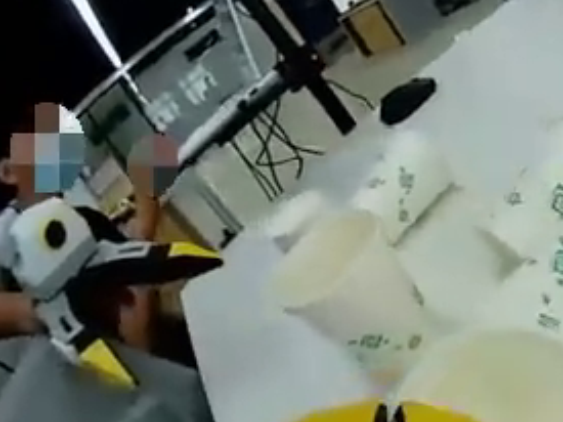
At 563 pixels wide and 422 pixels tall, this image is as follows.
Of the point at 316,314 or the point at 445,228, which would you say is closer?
the point at 316,314

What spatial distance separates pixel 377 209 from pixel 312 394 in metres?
0.154

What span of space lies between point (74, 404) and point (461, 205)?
37.9 cm

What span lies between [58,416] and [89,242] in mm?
156

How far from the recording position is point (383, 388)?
251 millimetres

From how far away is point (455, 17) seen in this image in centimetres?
442.5

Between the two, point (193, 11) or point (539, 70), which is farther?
point (193, 11)

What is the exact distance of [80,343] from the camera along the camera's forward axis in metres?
0.288

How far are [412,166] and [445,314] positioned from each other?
131 millimetres

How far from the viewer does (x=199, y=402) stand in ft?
1.277

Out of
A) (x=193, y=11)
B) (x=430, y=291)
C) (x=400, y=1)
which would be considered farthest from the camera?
(x=193, y=11)

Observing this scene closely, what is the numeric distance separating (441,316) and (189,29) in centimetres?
587.6

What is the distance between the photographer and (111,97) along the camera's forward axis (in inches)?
215.87

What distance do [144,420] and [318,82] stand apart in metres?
0.642

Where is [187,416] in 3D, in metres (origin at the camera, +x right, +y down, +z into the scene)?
(-0.096, 0.187, 0.363)

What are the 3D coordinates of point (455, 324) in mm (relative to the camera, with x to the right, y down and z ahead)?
(107, 73, 248)

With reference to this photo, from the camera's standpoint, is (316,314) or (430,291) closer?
(316,314)

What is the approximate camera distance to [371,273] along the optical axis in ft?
0.682

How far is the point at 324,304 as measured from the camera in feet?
0.689

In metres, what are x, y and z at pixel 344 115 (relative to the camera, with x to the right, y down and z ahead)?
(0.119, -0.183, 0.810)

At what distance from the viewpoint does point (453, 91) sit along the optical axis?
0.555 metres

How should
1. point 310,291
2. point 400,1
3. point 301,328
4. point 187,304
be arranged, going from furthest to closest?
point 400,1, point 187,304, point 301,328, point 310,291

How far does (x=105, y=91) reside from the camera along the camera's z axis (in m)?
5.429
